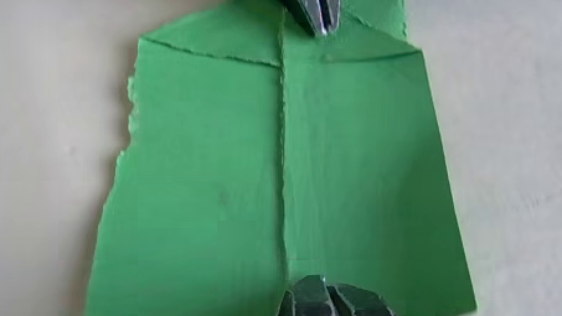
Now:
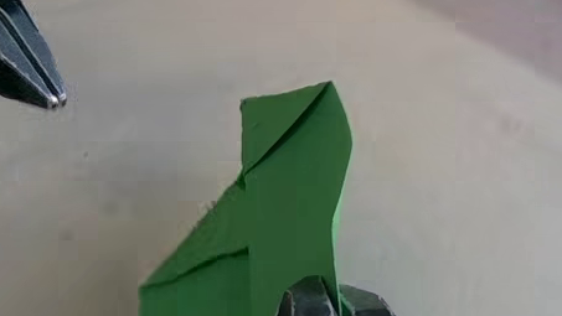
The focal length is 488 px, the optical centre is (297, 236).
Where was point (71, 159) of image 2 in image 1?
out of view
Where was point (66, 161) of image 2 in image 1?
out of view
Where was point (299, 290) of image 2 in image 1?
on the gripper
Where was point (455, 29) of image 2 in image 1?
out of view
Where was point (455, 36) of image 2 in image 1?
out of view
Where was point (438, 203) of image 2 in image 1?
out of view
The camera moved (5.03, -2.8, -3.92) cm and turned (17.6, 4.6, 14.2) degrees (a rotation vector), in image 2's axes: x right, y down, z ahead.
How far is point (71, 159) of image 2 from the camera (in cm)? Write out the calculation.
Match in image 1: out of view, so can't triangulate
Depth ≈ 20.8 cm
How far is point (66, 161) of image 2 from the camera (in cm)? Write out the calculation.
Match in image 1: out of view, so can't triangulate
Depth ≈ 20.7 cm
